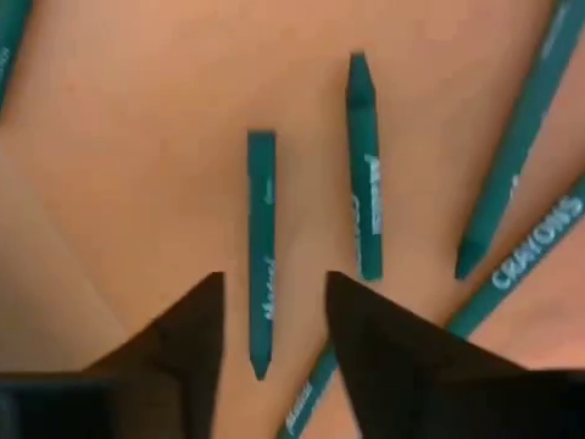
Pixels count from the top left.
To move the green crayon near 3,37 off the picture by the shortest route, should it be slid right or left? left
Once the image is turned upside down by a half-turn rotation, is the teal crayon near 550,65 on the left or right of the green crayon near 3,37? left
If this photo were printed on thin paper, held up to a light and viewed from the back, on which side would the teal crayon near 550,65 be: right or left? left
